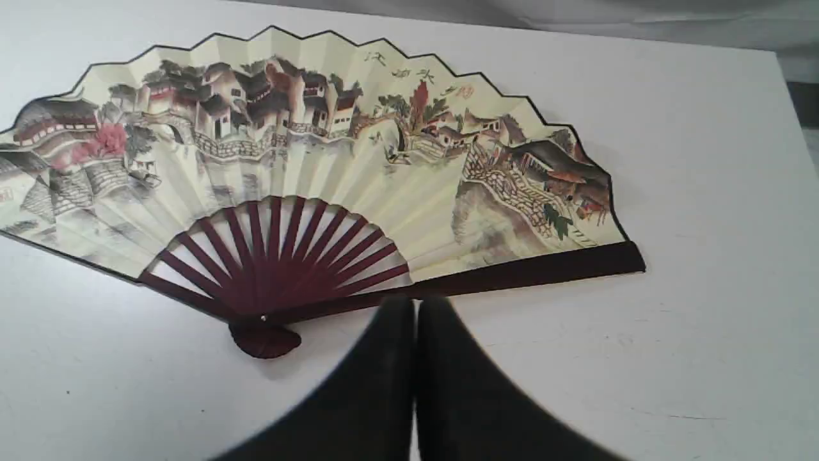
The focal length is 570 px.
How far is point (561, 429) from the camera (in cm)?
6.9
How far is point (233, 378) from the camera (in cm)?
41.6
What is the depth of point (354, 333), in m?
0.443
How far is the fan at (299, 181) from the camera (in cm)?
49.5
